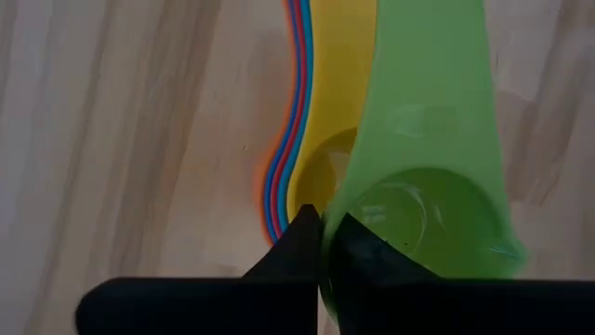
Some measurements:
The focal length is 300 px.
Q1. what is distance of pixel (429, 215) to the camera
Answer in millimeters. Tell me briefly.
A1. The depth is 128 mm.

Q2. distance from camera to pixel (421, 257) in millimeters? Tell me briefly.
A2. Around 128 mm.

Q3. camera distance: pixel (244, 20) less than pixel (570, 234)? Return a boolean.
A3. true

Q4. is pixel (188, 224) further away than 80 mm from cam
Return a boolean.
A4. true

